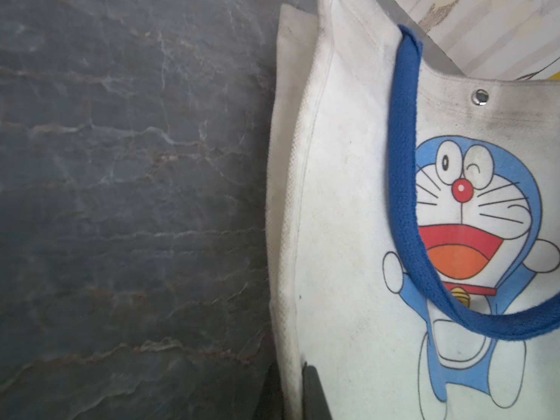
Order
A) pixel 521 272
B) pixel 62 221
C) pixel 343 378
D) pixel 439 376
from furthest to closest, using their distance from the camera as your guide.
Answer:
1. pixel 521 272
2. pixel 439 376
3. pixel 343 378
4. pixel 62 221

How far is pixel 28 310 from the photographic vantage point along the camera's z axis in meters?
0.08

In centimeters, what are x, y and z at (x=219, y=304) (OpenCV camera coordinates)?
(-2.3, 3.5, 10.3)

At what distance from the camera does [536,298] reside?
157mm

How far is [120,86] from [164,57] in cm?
2.3

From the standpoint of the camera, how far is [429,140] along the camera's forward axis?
0.18m

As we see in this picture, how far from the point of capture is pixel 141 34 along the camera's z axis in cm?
10.6

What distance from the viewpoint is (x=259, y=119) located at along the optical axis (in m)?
0.13

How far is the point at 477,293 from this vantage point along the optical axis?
0.17 metres

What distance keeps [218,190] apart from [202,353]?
0.06 m

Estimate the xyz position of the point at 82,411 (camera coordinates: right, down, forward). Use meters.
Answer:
(-0.056, 0.054, 0.078)

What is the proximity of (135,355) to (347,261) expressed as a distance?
0.09 metres

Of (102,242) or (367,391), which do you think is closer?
(102,242)

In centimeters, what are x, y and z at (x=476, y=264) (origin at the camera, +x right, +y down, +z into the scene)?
(13.7, 3.5, 17.0)

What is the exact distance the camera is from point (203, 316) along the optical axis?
100mm

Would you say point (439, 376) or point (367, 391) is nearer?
point (367, 391)

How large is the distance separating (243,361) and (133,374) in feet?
0.12

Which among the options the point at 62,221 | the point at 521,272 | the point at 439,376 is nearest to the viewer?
the point at 62,221

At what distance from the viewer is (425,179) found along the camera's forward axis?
6.71 inches

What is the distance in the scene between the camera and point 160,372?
8.9cm

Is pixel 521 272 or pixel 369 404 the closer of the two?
pixel 369 404

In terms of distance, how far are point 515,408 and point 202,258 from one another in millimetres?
206

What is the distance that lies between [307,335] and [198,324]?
42 millimetres
